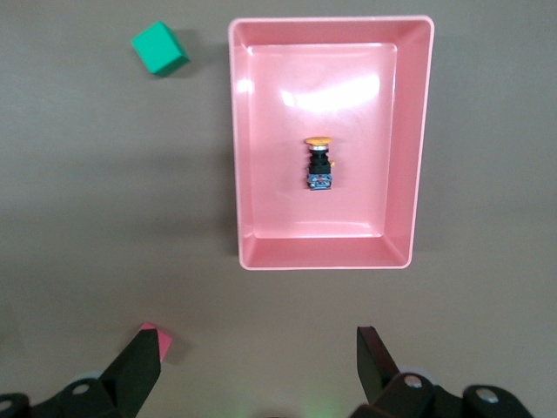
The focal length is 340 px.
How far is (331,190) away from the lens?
0.55 m

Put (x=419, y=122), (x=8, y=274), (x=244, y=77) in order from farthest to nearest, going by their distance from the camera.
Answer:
(x=8, y=274) → (x=244, y=77) → (x=419, y=122)

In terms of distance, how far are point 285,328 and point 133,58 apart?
0.51m

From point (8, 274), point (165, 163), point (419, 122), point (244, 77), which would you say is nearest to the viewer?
point (419, 122)

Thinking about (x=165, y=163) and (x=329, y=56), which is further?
(x=165, y=163)

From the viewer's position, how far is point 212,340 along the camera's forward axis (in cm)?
62.9

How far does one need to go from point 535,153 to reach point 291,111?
38.9 centimetres

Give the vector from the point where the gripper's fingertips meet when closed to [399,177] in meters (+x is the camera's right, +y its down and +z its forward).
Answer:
(0.186, -0.109, 0.331)

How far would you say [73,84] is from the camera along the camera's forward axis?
1.651 ft

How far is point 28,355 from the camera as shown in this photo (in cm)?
64.4

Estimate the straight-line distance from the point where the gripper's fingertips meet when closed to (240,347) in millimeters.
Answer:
514

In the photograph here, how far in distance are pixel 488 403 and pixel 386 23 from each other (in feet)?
1.41

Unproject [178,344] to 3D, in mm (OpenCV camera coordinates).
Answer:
(-192, 253, 633)

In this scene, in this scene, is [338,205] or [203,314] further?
[203,314]

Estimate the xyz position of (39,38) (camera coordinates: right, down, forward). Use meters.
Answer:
(-0.351, -0.250, 0.486)

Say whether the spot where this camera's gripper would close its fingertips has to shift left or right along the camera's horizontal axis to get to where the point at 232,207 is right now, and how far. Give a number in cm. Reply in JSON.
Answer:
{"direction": "left", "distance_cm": 6.8}

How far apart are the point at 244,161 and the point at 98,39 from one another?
27.8 centimetres

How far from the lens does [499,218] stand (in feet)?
1.82

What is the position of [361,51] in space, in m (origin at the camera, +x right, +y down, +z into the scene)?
(0.117, -0.230, 0.485)

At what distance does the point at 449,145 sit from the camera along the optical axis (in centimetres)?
52.2

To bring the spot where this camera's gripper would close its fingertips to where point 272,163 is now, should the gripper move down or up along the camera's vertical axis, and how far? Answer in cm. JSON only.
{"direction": "up", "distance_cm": 13.4}

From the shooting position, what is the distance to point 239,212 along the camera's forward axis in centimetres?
45.8

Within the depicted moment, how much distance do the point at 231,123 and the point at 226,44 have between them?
0.11 m

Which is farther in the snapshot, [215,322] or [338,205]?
[215,322]

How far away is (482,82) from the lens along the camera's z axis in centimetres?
49.5

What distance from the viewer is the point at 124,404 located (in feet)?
0.38

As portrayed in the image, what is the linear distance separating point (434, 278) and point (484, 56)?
0.36 m
